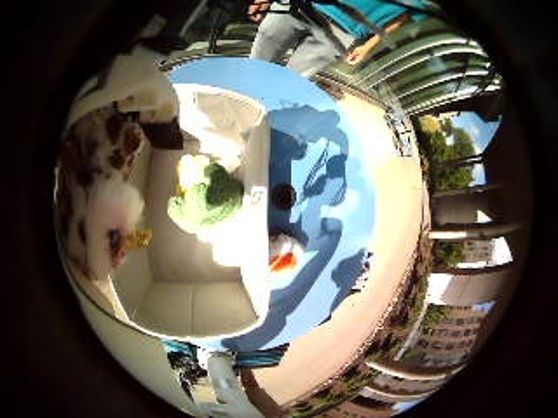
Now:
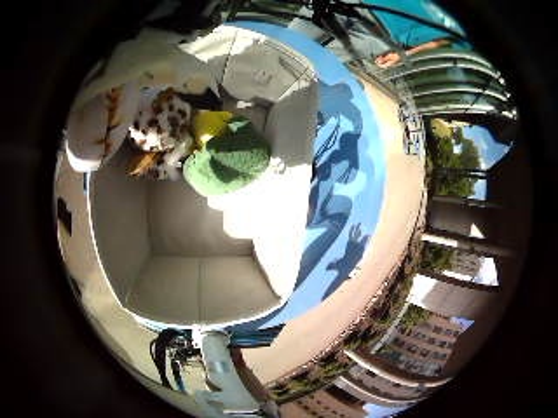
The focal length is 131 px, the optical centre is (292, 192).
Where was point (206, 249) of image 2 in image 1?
[199, 277]
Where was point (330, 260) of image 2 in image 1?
[325, 279]
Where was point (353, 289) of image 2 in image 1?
[364, 302]
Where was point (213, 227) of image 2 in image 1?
[204, 257]
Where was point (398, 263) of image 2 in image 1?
[410, 267]
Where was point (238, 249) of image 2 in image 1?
[227, 276]
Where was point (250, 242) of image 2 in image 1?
[238, 269]
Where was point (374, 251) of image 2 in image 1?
[382, 260]
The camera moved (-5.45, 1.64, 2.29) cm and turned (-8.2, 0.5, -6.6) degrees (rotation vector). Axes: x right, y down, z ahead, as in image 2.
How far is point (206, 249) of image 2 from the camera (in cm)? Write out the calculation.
Match in image 1: (199, 277)
Lens distortion: too large to triangulate
Depth ≈ 21.3 cm
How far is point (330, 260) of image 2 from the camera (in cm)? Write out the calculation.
Match in image 1: (325, 279)
Lens distortion: too large to triangulate
Depth ≈ 43.2 cm
